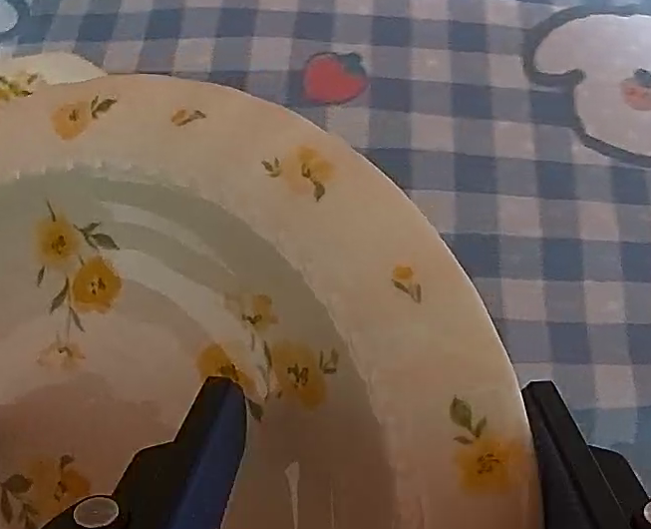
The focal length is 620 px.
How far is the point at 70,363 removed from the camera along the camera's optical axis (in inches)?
5.59

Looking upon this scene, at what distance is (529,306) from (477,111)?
7.1cm

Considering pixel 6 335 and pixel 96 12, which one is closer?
pixel 6 335

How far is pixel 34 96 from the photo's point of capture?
14.3cm

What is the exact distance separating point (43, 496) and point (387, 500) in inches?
3.51

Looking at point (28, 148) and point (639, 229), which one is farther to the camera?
point (639, 229)

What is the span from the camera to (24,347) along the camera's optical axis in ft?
0.476

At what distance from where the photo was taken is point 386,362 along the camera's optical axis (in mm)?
106

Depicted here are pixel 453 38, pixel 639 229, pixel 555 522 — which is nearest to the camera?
pixel 555 522

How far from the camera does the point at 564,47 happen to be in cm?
21.4

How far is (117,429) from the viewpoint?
13.6cm

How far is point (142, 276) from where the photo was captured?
14.0cm

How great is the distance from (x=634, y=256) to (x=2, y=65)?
22.0 cm

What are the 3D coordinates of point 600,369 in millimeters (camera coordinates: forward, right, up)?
(181, 87, -34)

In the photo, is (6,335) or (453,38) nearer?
(6,335)

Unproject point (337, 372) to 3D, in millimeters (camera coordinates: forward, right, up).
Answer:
(111, 2, -20)

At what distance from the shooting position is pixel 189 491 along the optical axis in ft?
0.276

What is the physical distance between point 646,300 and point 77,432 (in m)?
0.177

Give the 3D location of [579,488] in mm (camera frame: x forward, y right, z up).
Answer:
(81, 37, -33)

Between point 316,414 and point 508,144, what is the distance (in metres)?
0.129

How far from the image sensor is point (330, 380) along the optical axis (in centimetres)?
11.3

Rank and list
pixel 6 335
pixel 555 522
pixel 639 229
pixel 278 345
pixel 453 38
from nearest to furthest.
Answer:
pixel 555 522
pixel 278 345
pixel 6 335
pixel 639 229
pixel 453 38

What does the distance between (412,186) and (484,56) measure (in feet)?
0.199
